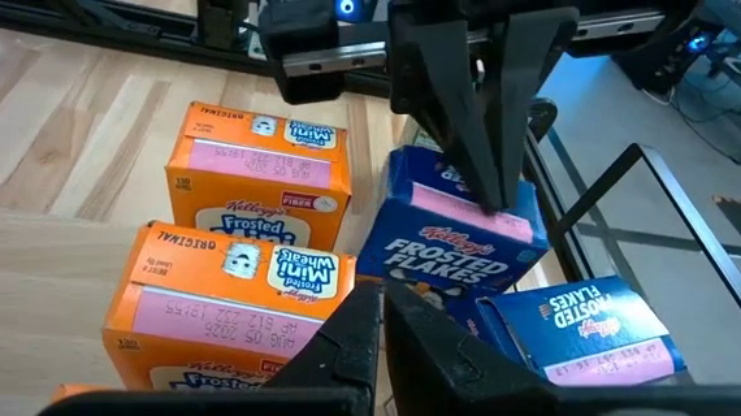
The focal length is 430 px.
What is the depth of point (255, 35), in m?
0.496
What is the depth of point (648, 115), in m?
2.694
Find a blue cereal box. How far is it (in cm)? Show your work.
Position in the image: (453, 248)
Edge pixels: (374, 206), (540, 256)
Span in pixels = √((540 - 374)² + (256 - 206)²) = 173 px
True span ≈ 7.6 cm
Distance = focal length × true span / span in pixels = 430 × 7.6 / 173 = 18.9 cm
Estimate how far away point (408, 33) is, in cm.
16.7
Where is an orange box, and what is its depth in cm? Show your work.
Position in the image: (256, 168)
Edge pixels: (171, 160), (350, 193)
Span in pixels = √((350 - 171)² + (193 - 160)²) = 182 px
True span ≈ 7.0 cm
Distance = focal length × true span / span in pixels = 430 × 7.0 / 182 = 16.5 cm
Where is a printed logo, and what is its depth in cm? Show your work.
Position in the image: (306, 134)
Edge pixels: (285, 130), (336, 139)
Span in pixels = √((336 - 285)² + (139 - 130)²) = 52 px
True span ≈ 2.2 cm
Distance = focal length × true span / span in pixels = 430 × 2.2 / 52 = 18.2 cm
